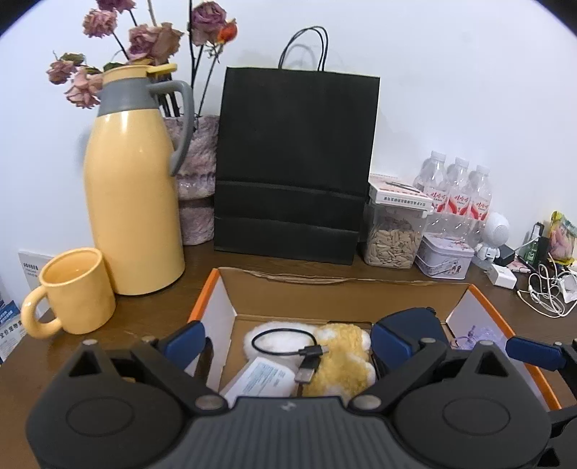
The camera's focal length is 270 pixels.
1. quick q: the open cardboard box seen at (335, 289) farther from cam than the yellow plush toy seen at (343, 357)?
Yes.
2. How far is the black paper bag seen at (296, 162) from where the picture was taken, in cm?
40.9 cm.
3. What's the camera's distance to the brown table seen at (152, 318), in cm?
30.3 cm.
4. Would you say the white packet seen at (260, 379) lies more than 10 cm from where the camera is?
Yes.
